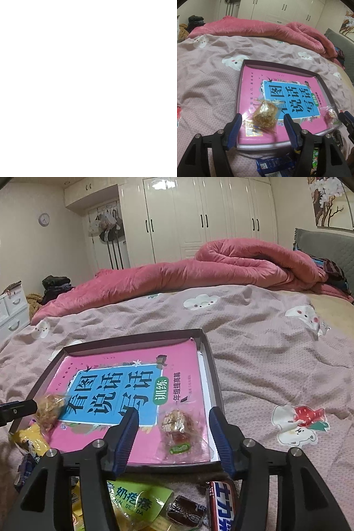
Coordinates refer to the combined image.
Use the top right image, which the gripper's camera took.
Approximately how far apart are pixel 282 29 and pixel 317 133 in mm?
691

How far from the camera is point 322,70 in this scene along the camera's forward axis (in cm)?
36.2

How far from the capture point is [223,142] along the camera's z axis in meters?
0.059

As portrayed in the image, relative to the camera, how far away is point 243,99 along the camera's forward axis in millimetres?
181

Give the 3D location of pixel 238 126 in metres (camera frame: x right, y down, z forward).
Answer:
(-0.034, 0.049, 0.097)

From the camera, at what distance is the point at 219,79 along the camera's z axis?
0.188 m

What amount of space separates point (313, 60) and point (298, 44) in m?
0.297

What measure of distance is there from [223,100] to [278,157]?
15.4cm

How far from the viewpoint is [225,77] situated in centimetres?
19.4

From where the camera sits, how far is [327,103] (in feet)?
0.787

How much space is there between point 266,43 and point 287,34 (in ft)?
1.097

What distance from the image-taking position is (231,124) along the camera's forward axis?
0.085 metres

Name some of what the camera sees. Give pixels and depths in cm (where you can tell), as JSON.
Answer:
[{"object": "bed", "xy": [197, 76], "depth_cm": 17.1}, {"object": "shallow dark box", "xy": [239, 87], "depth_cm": 18.3}, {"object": "pink book", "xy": [251, 81], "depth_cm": 22.0}, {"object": "clear-wrapped golden snack", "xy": [265, 116]}]

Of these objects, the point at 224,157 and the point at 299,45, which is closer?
the point at 224,157

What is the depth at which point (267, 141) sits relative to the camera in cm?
13.5

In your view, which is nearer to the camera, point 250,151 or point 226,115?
point 250,151

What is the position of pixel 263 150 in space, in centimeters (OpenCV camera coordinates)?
(-0.3, 10.4, 11.3)

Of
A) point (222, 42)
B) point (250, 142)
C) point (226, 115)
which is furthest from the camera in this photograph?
point (222, 42)
